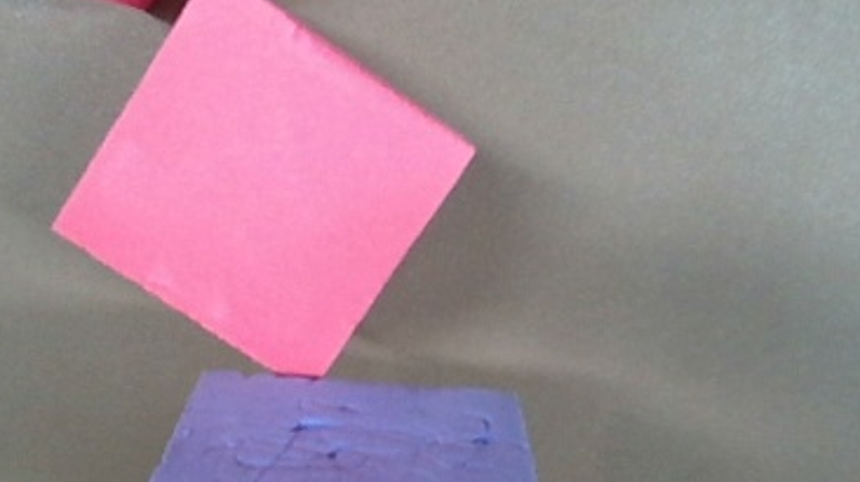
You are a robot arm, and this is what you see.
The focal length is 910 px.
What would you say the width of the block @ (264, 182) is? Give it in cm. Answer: It measures about 5.9 cm.
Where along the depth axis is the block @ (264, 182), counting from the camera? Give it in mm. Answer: Roughly 175 mm from the viewpoint.
